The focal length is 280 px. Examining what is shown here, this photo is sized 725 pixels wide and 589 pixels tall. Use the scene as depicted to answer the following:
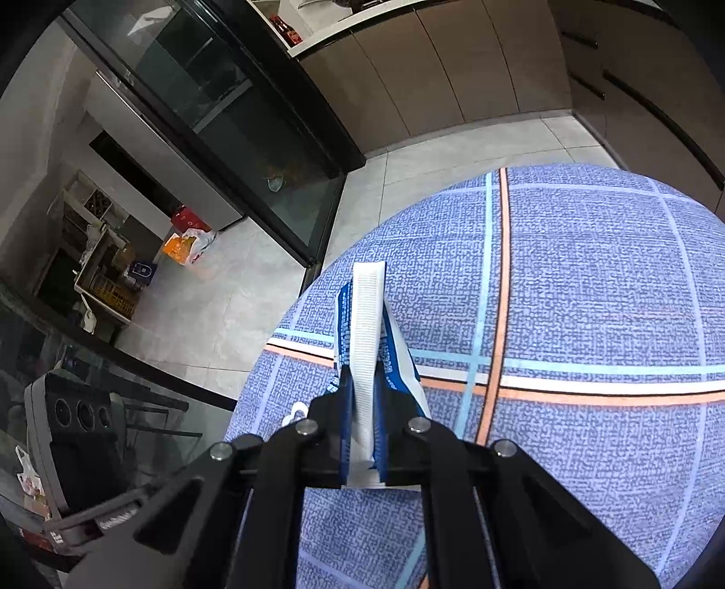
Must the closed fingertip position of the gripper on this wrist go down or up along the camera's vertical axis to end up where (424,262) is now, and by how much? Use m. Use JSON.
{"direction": "up", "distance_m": 0.067}

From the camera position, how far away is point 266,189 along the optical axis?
3.240 feet

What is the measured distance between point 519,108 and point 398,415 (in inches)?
62.23

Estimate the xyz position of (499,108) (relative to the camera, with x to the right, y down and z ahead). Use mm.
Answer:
(689, -985, 1043)

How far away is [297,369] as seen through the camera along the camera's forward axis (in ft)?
0.71

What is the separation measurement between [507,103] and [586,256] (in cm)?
141.2

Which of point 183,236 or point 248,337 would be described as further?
point 183,236

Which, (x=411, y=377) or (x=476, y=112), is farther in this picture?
(x=476, y=112)

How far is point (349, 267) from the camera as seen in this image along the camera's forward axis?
9.69 inches

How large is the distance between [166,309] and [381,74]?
2.45 m

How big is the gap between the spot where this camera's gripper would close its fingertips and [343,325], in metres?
0.03

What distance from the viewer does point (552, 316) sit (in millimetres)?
144

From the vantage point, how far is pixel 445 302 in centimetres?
18.6

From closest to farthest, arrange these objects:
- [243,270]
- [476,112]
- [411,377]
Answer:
[411,377], [476,112], [243,270]

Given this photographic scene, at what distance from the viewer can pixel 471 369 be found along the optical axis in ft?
0.51

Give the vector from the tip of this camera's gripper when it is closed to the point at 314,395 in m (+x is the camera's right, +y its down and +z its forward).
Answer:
(-0.038, 0.033, 0.068)

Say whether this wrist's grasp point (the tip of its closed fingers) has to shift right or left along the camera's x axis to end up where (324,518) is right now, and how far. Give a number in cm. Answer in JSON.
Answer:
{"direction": "left", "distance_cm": 2.8}

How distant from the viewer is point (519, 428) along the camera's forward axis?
12.5 centimetres

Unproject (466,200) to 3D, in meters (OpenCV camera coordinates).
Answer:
(0.089, -0.089, 0.220)

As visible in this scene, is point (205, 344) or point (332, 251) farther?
point (205, 344)

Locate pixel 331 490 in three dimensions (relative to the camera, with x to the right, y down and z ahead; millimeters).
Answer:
(-21, 126, 154)

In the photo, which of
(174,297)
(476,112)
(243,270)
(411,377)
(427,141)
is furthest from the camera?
(174,297)

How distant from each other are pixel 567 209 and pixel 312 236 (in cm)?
113.8

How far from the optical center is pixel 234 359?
3.977 ft

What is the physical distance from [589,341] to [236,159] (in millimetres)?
1128

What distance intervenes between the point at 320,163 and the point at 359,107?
0.38 meters

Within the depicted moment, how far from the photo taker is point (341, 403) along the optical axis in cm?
9.3
